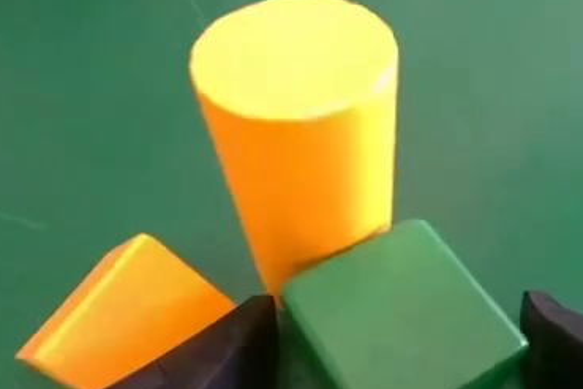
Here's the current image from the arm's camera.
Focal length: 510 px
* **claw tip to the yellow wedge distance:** 0.055m.
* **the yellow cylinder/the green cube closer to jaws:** The green cube.
